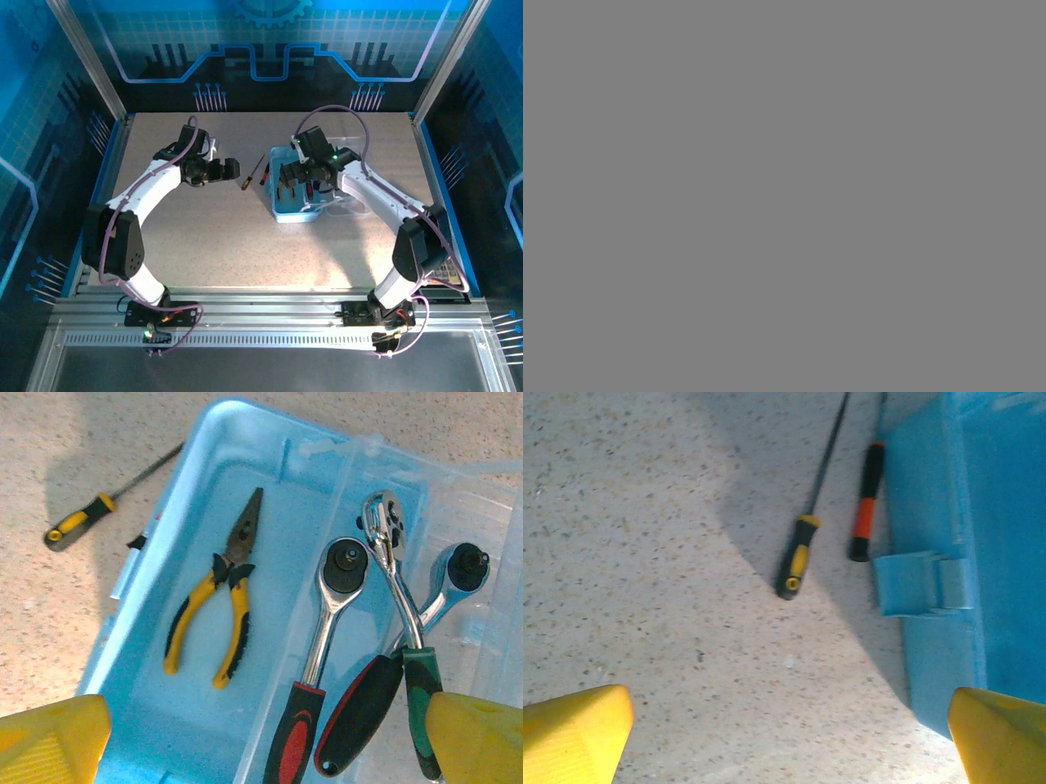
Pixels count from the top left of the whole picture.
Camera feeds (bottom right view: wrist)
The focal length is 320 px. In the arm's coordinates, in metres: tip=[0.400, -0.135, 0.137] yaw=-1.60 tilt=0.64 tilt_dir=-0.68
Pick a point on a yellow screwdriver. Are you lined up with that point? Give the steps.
Yellow screwdriver: at (797, 559)
Where the gripper would land if it went straight down: (711, 644)
Gap right in the image: about 0.054 m
Gap up in the image: about 0.056 m
Image right, in the arm's axes = (cos(yaw), sin(yaw)) = (cos(-1.60), sin(-1.60)) = (-0.029, -1.000)
Image up, in the arm's axes = (-sin(yaw), cos(yaw)) = (1.000, -0.029)
Move = gap right * image right + gap up * image up = 0.054 * (-0.029, -1.000) + 0.056 * (1.000, -0.029) = (0.054, -0.056) m
Goal = tip + move = (0.400, -0.135) + (0.054, -0.056) = (0.454, -0.191) m
Length of the move = sqrt(0.054^2 + (-0.056)^2) = 0.078 m
Lined up (within 0.02 m)? 0.078 >= 0.02, so no
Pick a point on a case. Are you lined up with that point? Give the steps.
Case: at (980, 515)
Where the gripper would land if it went straight down: (711, 644)
Gap right in the image: about 0.250 m
Gap up in the image: about 0.108 m
Image right, in the arm's axes = (cos(yaw), sin(yaw)) = (cos(-1.60), sin(-1.60)) = (-0.029, -1.000)
Image up, in the arm's axes = (-sin(yaw), cos(yaw)) = (1.000, -0.029)
Move = gap right * image right + gap up * image up = 0.250 * (-0.029, -1.000) + 0.108 * (1.000, -0.029) = (0.101, -0.253) m
Goal = tip + move = (0.400, -0.135) + (0.101, -0.253) = (0.501, -0.388) m
Length of the move = sqrt(0.101^2 + (-0.253)^2) = 0.272 m
Lined up (within 0.02 m)? 0.272 >= 0.02, so no
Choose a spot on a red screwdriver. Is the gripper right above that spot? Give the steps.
Red screwdriver: at (866, 506)
Where the gripper would land if it went straight down: (711, 644)
Gap right in the image: about 0.115 m
Gap up in the image: about 0.100 m
Image right, in the arm's axes = (cos(yaw), sin(yaw)) = (cos(-1.60), sin(-1.60)) = (-0.029, -1.000)
Image up, in the arm's axes = (-sin(yaw), cos(yaw)) = (1.000, -0.029)
Move = gap right * image right + gap up * image up = 0.115 * (-0.029, -1.000) + 0.100 * (1.000, -0.029) = (0.097, -0.118) m
Goal = tip + move = (0.400, -0.135) + (0.097, -0.118) = (0.497, -0.253) m
Length of the move = sqrt(0.097^2 + (-0.118)^2) = 0.153 m
Lined up (within 0.02 m)? 0.153 >= 0.02, so no
